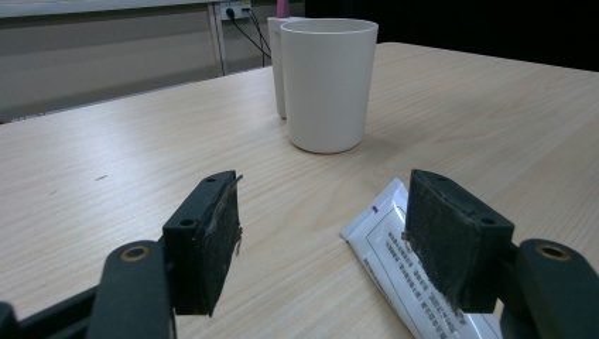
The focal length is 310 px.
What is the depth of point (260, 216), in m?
0.191
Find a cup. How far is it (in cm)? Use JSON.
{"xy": [327, 45], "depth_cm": 20.4}
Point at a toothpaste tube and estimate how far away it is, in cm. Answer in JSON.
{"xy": [392, 264], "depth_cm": 13.5}
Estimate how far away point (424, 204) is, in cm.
9.1
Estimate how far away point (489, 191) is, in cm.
20.6
